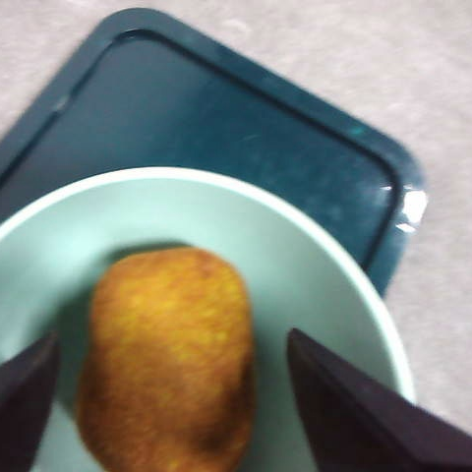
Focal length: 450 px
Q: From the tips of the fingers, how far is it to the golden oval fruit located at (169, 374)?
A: 0.9 centimeters
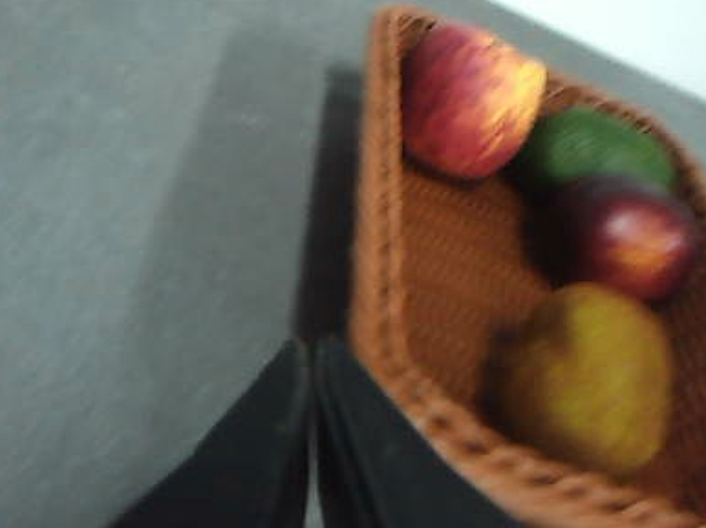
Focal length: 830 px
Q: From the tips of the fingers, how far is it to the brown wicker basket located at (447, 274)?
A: 24.4 centimeters
